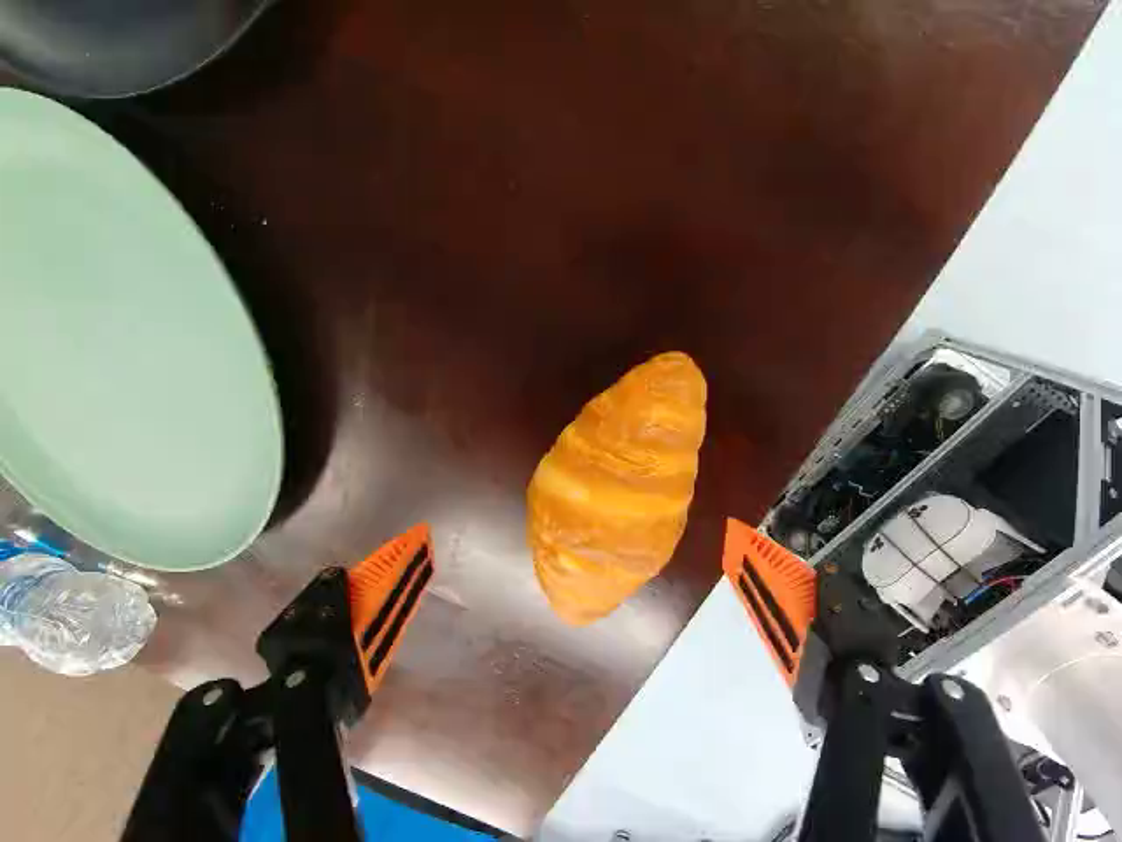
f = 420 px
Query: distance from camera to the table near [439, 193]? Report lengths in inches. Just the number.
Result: 6.6
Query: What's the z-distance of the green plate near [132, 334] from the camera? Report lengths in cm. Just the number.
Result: 20.9
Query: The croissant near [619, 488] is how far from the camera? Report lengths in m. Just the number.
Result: 0.159
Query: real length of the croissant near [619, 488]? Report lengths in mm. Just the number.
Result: 109
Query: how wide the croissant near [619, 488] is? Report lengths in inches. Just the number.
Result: 2.6
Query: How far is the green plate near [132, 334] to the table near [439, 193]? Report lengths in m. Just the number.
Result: 0.184
